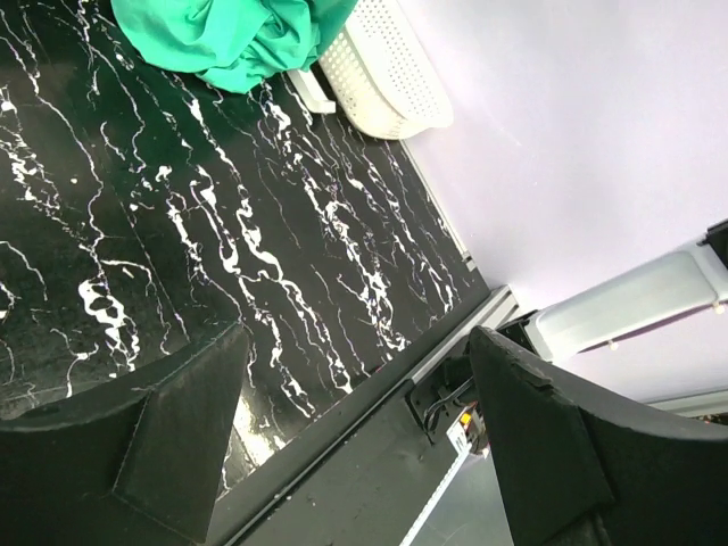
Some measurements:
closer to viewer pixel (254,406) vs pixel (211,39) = pixel (254,406)
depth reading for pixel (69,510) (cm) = 6.4
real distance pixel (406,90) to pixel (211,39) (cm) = 43.2
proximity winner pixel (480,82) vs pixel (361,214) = pixel (361,214)
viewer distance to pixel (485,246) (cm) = 86.7
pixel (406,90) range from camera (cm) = 82.6
